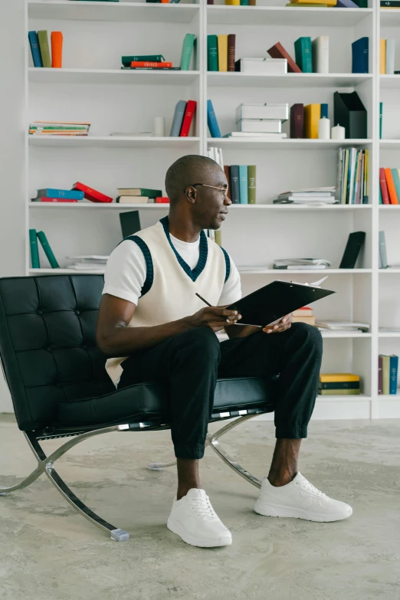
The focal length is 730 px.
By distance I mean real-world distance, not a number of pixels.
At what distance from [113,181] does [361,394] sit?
1843mm

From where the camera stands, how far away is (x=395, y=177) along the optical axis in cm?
408

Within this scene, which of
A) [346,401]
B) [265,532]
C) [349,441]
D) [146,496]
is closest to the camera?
[265,532]

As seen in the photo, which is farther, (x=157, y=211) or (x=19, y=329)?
(x=157, y=211)

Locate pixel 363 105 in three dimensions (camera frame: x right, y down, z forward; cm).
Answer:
(92, -109, 409)

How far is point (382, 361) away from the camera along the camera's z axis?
13.3ft

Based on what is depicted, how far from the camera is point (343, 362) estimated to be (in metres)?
4.31

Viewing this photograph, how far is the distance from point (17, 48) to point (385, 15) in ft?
6.72

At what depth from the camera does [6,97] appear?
13.2ft

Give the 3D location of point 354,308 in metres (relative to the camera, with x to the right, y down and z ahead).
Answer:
(0.90, 0.05, 4.26)

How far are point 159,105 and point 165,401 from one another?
8.34ft

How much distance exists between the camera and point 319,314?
14.1ft

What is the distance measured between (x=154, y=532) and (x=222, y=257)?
3.03ft

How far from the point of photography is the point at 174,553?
1.91m

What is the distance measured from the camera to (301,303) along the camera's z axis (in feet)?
6.82

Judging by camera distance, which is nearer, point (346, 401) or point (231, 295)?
point (231, 295)

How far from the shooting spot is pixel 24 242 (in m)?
4.08

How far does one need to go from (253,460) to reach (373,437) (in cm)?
78

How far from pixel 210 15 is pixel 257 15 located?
0.26 metres

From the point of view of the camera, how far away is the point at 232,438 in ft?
11.3

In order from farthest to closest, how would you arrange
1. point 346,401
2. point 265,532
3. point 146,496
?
point 346,401 > point 146,496 > point 265,532

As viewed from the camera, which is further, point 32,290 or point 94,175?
point 94,175

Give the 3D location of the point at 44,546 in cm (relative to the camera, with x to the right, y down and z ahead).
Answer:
(-42, 67, 198)
